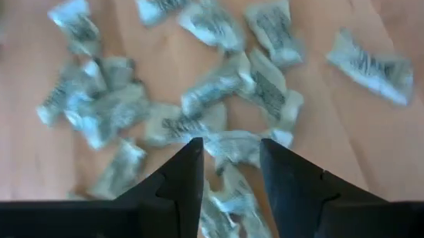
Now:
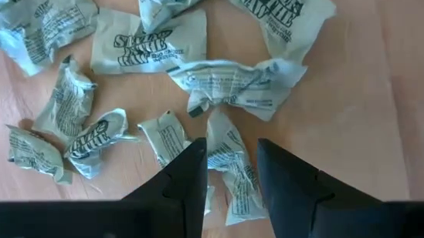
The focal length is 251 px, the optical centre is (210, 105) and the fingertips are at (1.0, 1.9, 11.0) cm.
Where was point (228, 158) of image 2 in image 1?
[242, 203]
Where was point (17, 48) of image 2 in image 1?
[91, 129]
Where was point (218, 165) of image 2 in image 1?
[235, 208]
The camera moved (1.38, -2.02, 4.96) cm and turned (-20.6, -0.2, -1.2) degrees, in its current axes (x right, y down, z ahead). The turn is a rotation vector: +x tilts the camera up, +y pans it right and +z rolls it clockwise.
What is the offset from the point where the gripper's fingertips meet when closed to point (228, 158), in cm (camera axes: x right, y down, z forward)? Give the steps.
In image 1: (242, 203)
Lens distortion: small
Corrected for the turn = (242, 203) rotated by (20.6, 0.2, 1.2) degrees = (240, 109)
Shift in y = 109 - 158 = -49 px
Pixels from centre = 109 - 105 = 4 px
Depth = (focal length * move down - pixels from centre * move ahead) / shift = (251 * (-2.02) - 4 * 4.96) / (-49) = (-507.02 - 19.84) / (-49) = -526.86 / (-49) = 10.8 cm
Right of the camera = (x - centre x) * depth / focal length = (228 - 210) * 10.8 / 251 = 0.8 cm
Down from the camera = (y - centre y) * depth / focal length = (158 - 105) * 10.8 / 251 = 2.3 cm
Offset = (right, down, depth) - fingertips = (0.8, 2.3, 10.8) - (1.0, 1.9, 11.0) = (-0.2, 0.4, -0.2) cm
Between the fingers? yes
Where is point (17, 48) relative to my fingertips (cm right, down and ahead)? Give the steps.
In image 1: (91, 129)
Lens distortion: small
Corrected for the turn = (91, 129) rotated by (20.6, 0.2, 1.2) degrees = (89, 35)
Shift in x = 89 - 17 = 72 px
Pixels from centre = 89 - 210 = -121 px
Depth = (focal length * move right - pixels from centre * move ahead) / shift = (251 * 1.38 - (-121) * 4.96) / 72 = (346.38 - (-600.16)) / 72 = 946.54 / 72 = 13.1 cm
Right of the camera = (x - centre x) * depth / focal length = (17 - 210) * 13.1 / 251 = -10.1 cm
Down from the camera = (y - centre y) * depth / focal length = (48 - 105) * 13.1 / 251 = -3.0 cm
Offset = (right, down, depth) - fingertips = (-10.1, -3.0, 13.1) - (1.0, 1.9, 11.0) = (-11.1, -4.9, 2.1) cm
Between the fingers? no
